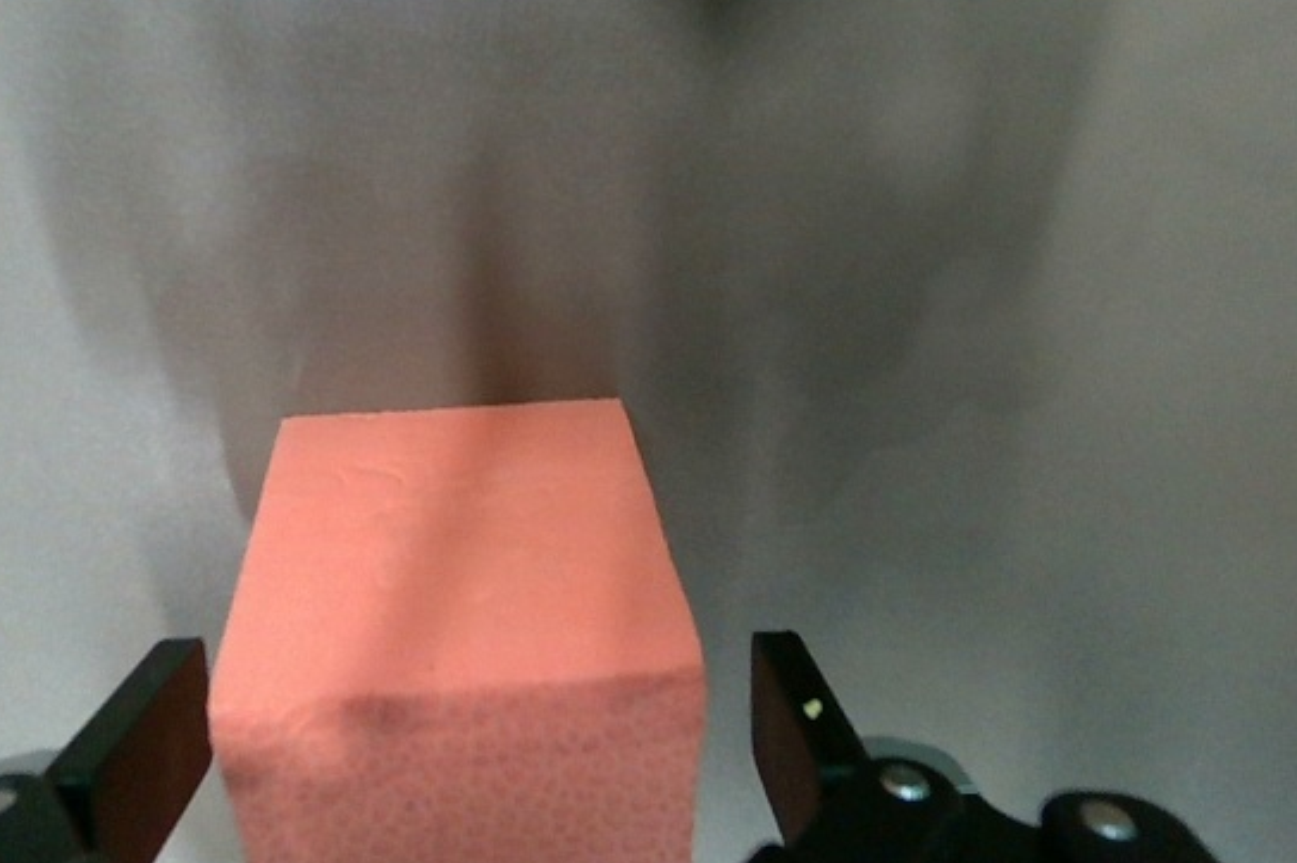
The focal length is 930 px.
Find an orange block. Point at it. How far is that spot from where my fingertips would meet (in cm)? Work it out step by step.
Where the fingertips would meet: at (483, 647), depth ≈ 16.4 cm
Orange block: at (456, 690), depth ≈ 10.4 cm
Forward = object depth − fingertip depth = 10.4 − 16.4 = -6.0 cm
Right of the fingertips ≈ 0.1 cm
Down from the fingertips ≈ -1.7 cm
Straight-line distance = √(forward² + right² + down²) = √((-6.0)² + 0.1² + (-1.7)²) = 6.2 cm
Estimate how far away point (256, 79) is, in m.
0.133
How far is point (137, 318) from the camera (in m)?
0.147
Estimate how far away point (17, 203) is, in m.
0.138
